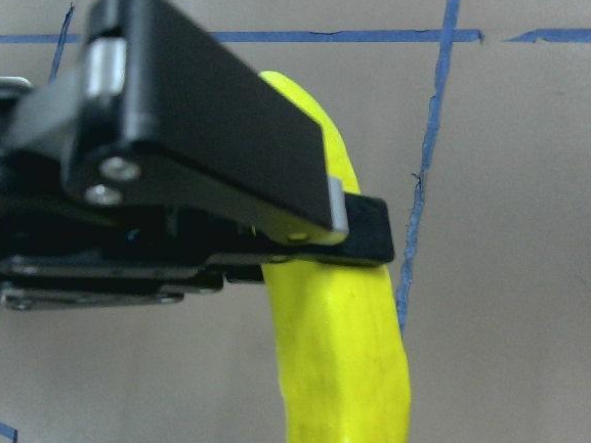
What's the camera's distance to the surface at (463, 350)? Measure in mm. 319 millimeters
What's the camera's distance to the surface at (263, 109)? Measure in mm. 99 millimeters
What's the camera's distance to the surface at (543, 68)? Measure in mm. 327 millimeters
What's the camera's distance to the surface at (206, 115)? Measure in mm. 84 millimeters
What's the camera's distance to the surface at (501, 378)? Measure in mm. 309 millimeters
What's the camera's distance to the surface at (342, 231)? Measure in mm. 120 millimeters
